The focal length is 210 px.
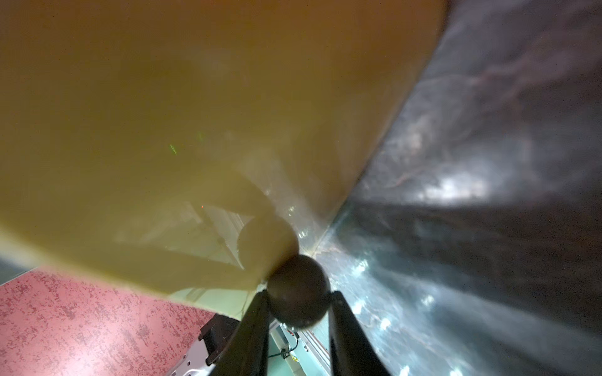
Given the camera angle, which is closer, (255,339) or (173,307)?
(255,339)

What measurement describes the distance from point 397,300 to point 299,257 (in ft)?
0.142

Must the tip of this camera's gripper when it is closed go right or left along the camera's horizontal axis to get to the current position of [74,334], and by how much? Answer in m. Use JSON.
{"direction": "left", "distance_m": 0.599}

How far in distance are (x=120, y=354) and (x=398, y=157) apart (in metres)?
0.904

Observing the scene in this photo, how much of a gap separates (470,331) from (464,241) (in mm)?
32

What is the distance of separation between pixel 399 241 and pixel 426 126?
0.125 ft

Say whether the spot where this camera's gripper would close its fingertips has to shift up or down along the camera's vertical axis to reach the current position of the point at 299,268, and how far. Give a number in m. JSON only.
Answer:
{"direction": "up", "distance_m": 0.017}

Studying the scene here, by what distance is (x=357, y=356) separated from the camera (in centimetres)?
6.2

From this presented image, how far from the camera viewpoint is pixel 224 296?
3.58 inches

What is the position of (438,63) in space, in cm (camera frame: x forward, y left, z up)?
(4.0, -2.7, 2.1)

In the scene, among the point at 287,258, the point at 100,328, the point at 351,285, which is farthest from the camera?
the point at 100,328

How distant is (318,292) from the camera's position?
8.6 cm

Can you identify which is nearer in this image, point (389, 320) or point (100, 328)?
point (389, 320)

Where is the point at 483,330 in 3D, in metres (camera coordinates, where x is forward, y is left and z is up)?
(0.059, -0.052, -0.038)

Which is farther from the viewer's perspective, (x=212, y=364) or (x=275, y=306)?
(x=212, y=364)

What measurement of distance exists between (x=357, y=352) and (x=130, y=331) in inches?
32.93

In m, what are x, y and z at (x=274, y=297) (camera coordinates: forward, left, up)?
(0.086, 0.009, -0.043)

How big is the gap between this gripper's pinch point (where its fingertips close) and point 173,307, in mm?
766

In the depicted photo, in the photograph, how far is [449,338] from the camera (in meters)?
0.071

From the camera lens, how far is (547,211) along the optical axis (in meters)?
0.037

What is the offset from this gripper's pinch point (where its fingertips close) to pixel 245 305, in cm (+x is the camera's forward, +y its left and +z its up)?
(0.7, 2.5, -0.4)

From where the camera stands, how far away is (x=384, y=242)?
77 millimetres

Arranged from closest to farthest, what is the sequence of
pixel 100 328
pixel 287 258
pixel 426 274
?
pixel 426 274 → pixel 287 258 → pixel 100 328

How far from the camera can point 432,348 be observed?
0.082 meters

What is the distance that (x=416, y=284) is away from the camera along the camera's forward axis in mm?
73

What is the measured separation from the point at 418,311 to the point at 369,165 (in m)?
0.056

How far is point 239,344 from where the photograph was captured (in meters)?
0.066
